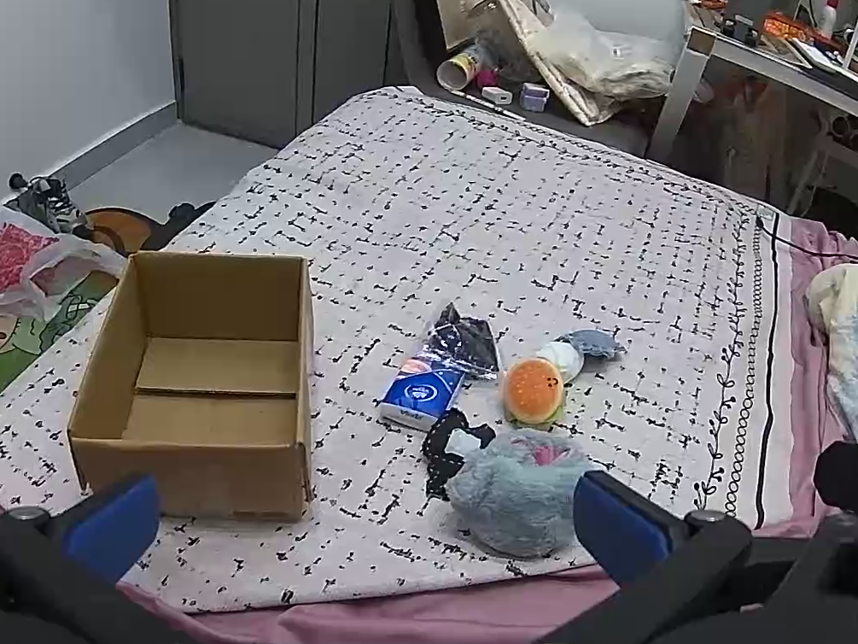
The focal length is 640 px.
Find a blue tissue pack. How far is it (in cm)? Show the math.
Pixel: (425, 385)
Endpoints: (395, 379), (449, 408)
Apparent size = √((449 − 395)² + (408 − 379)²) = 61 px
Actual size ≈ 5.0 cm
Depth = focal length × actual size ÷ apparent size = 640 × 5.0 ÷ 61 = 52.5 cm
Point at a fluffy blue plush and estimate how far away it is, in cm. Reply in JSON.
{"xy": [510, 493], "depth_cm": 38.6}
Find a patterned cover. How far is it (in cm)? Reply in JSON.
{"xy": [411, 200], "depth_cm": 74.4}
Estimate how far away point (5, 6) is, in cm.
114.0
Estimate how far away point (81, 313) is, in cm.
118.0
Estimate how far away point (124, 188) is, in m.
1.60
